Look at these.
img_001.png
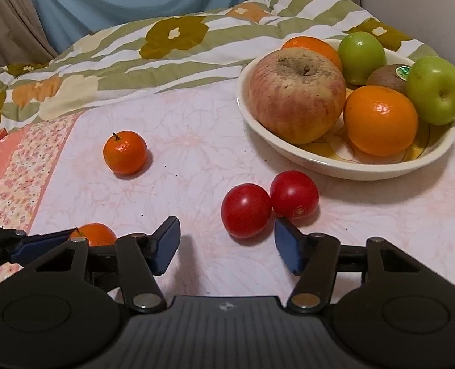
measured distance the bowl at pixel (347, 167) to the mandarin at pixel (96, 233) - 15 cm.
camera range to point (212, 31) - 73 cm.
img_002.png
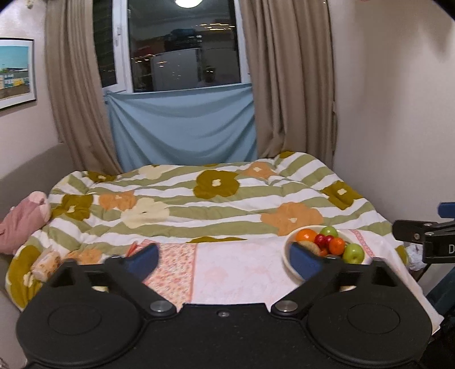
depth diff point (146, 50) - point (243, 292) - 87 cm.
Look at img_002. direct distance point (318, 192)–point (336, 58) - 105 cm.
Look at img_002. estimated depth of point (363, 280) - 7 cm.
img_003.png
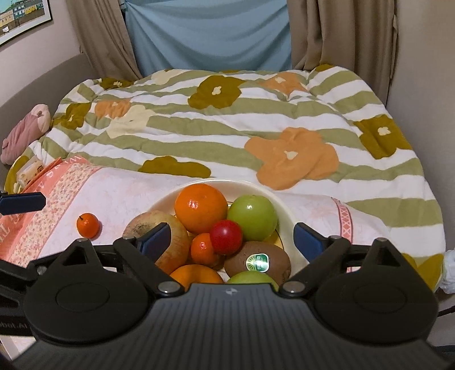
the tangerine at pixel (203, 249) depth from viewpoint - 20 cm.
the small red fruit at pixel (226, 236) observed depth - 19 cm.
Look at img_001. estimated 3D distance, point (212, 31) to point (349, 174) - 75 cm.
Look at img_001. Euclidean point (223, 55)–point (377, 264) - 74 cm.
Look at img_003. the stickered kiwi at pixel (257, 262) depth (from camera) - 18 cm.
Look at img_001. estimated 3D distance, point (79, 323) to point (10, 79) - 141 cm.
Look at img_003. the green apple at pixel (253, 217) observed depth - 21 cm.
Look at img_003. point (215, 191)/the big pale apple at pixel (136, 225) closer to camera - The big pale apple at pixel (136, 225).
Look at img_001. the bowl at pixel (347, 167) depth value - 15 cm.
